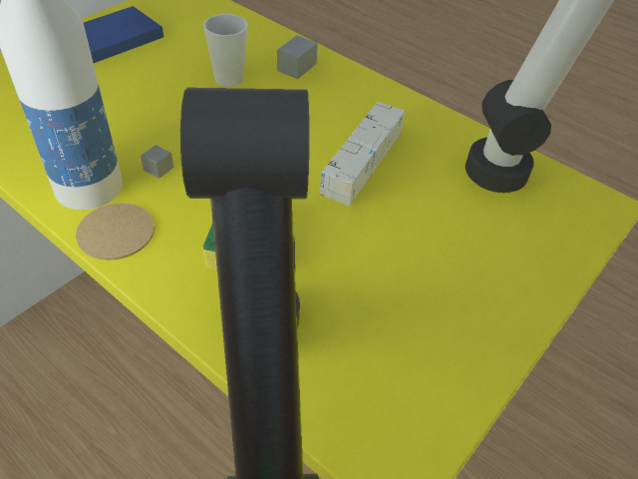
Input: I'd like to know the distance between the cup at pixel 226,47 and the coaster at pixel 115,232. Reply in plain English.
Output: They're about 35.0cm apart.
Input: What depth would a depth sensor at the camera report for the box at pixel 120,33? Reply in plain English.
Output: Maybe 104.6cm.
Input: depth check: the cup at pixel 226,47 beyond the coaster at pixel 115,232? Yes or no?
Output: Yes
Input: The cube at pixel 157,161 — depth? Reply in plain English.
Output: It's roughly 81.7cm from the lens.
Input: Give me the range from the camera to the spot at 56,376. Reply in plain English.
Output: The depth is 149.4cm.
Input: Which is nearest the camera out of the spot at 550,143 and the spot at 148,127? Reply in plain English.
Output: The spot at 148,127, it seems.
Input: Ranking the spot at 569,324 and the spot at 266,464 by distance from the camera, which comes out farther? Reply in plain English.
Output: It's the spot at 569,324.
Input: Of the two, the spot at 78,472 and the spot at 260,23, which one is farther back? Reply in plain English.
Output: That's the spot at 78,472.
